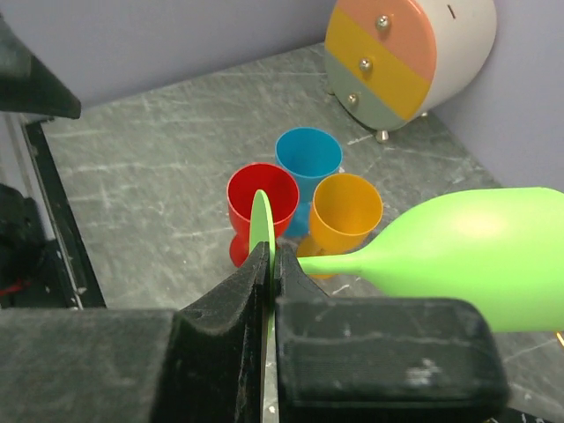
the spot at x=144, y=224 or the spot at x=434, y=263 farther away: The spot at x=144, y=224.
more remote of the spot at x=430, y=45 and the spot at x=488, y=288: The spot at x=430, y=45.
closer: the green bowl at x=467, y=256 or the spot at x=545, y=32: The green bowl at x=467, y=256.
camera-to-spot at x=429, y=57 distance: 49.5 cm.
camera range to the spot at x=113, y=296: 47.7 cm.
